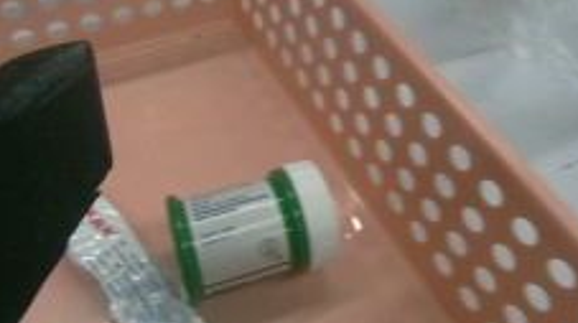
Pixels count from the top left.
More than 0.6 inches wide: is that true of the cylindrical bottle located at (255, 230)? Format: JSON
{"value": true}
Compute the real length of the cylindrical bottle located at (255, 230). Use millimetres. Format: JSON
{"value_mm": 54}
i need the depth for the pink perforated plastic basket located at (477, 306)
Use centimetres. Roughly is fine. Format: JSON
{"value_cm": 19}
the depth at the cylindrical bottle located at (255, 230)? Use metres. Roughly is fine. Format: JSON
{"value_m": 0.19}
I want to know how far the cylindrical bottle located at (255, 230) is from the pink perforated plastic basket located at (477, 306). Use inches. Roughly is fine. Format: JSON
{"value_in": 3}
